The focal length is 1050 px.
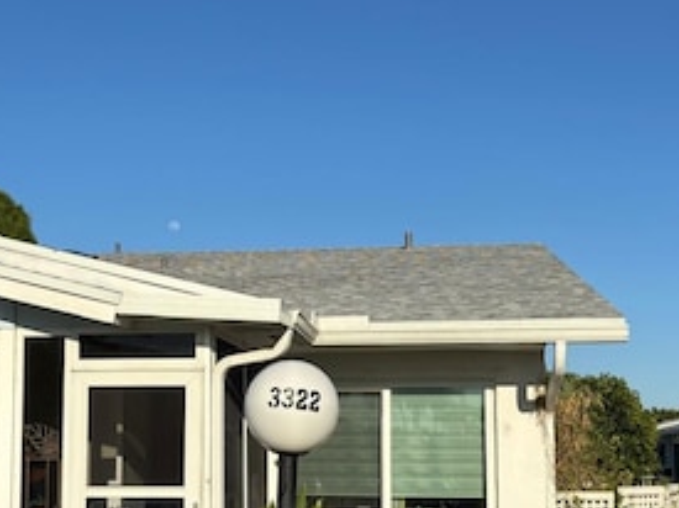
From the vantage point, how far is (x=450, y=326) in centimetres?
958

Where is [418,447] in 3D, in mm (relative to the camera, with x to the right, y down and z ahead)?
(776, 1920, 10233)

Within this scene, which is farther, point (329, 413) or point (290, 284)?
point (290, 284)

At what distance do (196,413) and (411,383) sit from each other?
3.20m

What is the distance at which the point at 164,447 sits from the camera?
7.69 meters

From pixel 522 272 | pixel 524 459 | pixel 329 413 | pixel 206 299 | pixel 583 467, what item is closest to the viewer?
pixel 329 413

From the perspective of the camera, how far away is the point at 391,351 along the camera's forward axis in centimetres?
1029

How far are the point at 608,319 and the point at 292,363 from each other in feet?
17.6

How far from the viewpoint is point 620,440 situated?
18.4 meters

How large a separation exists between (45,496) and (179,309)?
1.80 metres

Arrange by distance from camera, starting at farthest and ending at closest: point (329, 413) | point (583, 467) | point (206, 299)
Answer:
1. point (583, 467)
2. point (206, 299)
3. point (329, 413)

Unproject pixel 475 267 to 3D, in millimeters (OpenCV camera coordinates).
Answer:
(1627, 185, 12763)

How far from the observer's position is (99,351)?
7.87m

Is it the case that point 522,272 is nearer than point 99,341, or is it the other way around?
point 99,341

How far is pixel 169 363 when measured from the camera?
25.4ft

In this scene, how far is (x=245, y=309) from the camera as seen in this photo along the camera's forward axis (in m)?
7.51

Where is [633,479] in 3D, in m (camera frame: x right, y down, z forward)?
(5.08, 3.93, 18.11)

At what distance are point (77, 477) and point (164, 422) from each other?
0.76m

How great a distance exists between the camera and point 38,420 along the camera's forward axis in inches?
305

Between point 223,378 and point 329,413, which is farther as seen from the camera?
point 223,378

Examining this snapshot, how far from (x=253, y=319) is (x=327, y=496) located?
338 centimetres

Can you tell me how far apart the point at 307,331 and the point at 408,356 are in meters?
1.78

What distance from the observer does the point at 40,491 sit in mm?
7661
